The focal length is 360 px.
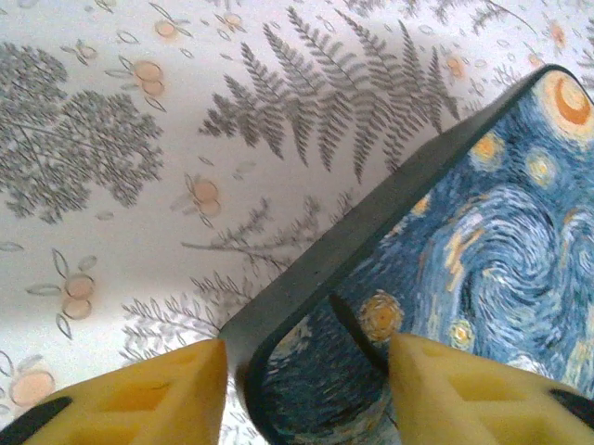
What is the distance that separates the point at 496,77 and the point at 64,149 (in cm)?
25.7

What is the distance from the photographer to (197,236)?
0.511ft

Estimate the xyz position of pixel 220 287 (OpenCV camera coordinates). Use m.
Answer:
(-0.034, 0.028, 0.155)

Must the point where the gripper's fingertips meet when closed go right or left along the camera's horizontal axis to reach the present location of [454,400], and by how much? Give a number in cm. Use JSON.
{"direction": "right", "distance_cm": 2.4}

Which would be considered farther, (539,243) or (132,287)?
(132,287)

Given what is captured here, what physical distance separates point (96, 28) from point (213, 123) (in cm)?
6.4

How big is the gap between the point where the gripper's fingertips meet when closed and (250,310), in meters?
0.056

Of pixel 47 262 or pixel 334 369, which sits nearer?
pixel 334 369

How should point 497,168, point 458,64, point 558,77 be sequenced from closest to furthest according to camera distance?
point 497,168, point 558,77, point 458,64

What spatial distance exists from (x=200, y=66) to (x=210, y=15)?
2.9cm

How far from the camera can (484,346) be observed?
105 mm

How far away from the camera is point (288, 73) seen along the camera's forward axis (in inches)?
7.33

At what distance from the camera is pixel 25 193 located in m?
0.137

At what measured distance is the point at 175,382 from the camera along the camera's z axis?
0.070 meters

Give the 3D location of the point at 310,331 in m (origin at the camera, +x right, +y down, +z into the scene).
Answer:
(0.002, 0.026, 0.088)

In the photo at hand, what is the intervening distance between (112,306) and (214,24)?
139 millimetres

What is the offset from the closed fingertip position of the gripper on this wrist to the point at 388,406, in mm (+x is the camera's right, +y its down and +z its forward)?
(21, 14, 0)

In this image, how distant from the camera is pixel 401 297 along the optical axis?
0.320 ft

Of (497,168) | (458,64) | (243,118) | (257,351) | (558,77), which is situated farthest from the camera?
(458,64)

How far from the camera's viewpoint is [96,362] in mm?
134

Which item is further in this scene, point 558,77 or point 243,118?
point 243,118

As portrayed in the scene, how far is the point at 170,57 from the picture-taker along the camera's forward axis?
0.166 m

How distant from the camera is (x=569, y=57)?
0.275 m

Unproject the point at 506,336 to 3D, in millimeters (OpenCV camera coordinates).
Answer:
(62, 34, 108)

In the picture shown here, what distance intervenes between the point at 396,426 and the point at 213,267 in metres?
0.094

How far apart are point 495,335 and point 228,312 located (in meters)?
0.101

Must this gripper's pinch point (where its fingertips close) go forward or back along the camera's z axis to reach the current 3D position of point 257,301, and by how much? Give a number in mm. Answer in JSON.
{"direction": "forward", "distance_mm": 56}
